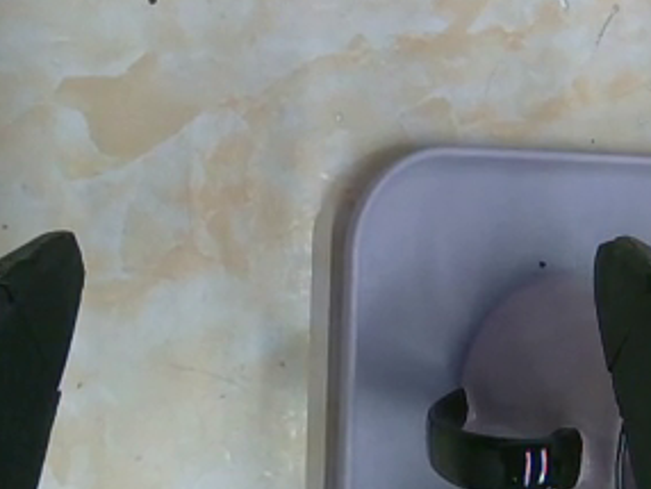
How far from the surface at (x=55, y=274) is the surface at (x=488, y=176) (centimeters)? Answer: 19.7
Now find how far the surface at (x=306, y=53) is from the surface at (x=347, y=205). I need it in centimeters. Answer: 5.1
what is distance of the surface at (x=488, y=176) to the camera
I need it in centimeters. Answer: 30.9
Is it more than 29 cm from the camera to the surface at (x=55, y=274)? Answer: No.
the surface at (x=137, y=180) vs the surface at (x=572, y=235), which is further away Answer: surface at (x=572, y=235)
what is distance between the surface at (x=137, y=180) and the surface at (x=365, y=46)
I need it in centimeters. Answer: 8.7
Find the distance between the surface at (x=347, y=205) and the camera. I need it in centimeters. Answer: 29.1
